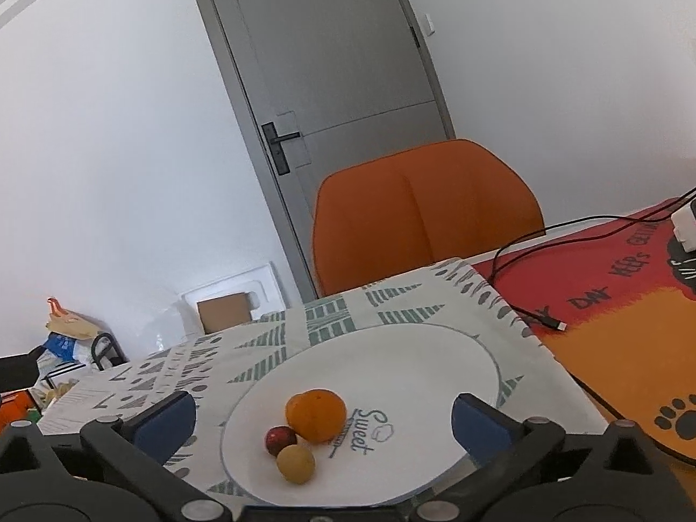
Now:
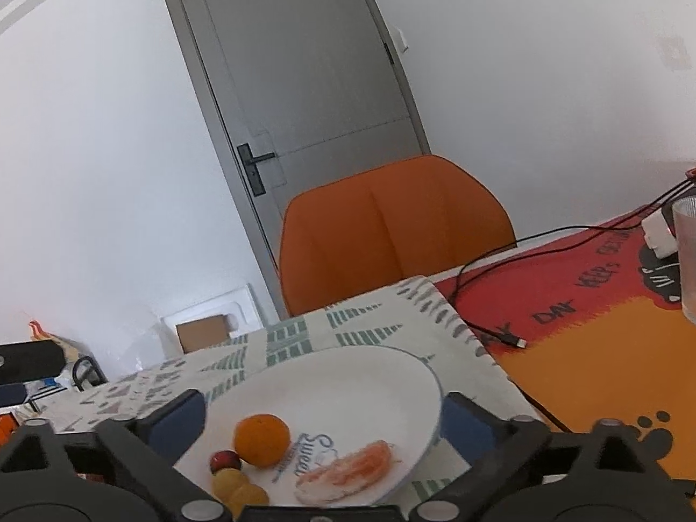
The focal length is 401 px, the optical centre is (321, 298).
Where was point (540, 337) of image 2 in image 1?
[579, 321]
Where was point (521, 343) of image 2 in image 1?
[561, 326]
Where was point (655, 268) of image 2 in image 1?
[683, 261]
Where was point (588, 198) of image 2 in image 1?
[614, 188]
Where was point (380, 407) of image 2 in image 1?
[432, 383]
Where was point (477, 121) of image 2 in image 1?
[505, 107]
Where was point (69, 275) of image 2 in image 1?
[89, 252]
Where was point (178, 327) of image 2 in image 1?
[199, 304]
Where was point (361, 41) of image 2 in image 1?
[387, 23]
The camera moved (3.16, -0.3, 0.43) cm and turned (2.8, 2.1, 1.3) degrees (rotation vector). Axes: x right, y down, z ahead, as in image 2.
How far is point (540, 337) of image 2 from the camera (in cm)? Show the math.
Same point in image 1: (579, 321)
Lens distortion: too large to triangulate
Estimated depth ≈ 31.1 cm
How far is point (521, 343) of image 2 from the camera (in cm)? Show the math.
Same point in image 1: (561, 326)
Lens distortion: too large to triangulate
Estimated depth ≈ 30.9 cm
